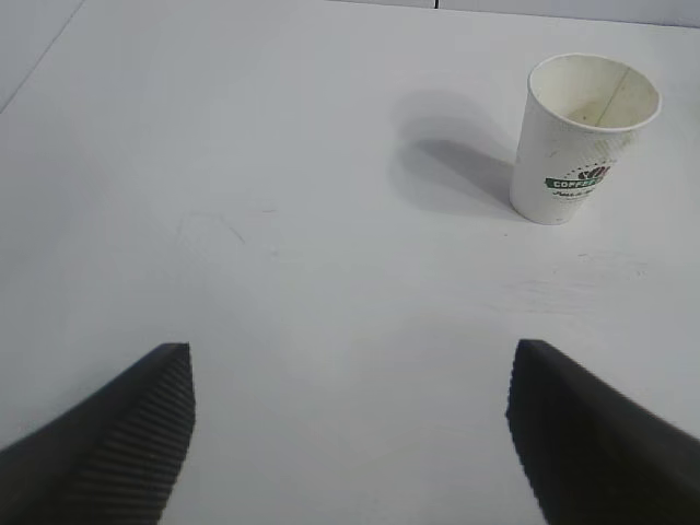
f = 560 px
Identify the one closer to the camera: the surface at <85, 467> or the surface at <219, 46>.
the surface at <85, 467>
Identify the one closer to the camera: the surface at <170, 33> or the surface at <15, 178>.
the surface at <15, 178>
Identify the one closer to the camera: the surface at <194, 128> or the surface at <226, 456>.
the surface at <226, 456>
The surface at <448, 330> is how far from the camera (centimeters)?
approx. 40.9 cm
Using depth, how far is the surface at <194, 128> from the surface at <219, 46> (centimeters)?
approx. 12.9 cm
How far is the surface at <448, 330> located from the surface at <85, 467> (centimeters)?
approx. 35.0 cm
